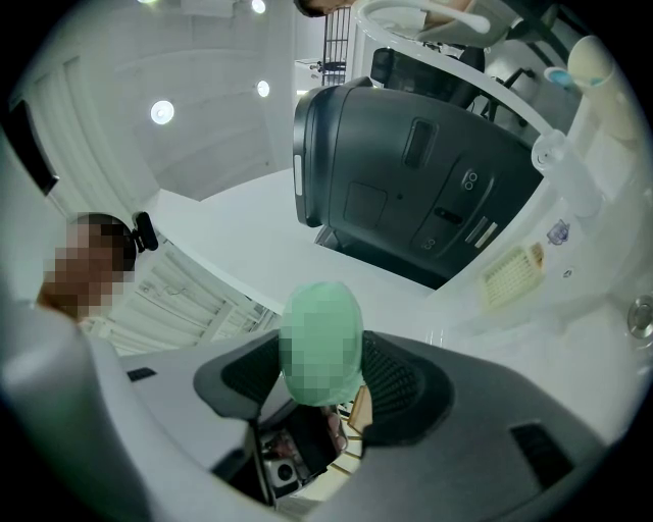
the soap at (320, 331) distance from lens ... 4 inches.
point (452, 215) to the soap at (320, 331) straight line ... 19 inches.
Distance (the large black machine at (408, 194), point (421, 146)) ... 5 inches.
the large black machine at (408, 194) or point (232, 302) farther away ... Point (232, 302).
